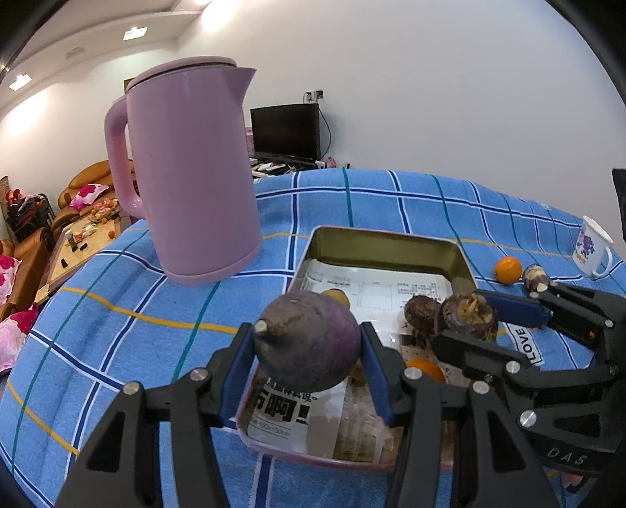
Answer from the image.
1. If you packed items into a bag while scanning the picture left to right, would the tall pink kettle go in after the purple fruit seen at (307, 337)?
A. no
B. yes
A
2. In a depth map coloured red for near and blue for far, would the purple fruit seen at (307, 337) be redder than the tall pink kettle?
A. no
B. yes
B
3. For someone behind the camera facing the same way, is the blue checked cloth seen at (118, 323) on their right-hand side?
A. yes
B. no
B
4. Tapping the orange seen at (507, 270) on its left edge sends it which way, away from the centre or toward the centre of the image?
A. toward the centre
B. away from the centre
B
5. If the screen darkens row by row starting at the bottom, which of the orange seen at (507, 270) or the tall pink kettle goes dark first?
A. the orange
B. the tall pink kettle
A
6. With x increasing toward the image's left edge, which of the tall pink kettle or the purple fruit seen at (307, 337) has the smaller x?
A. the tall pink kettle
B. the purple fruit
B
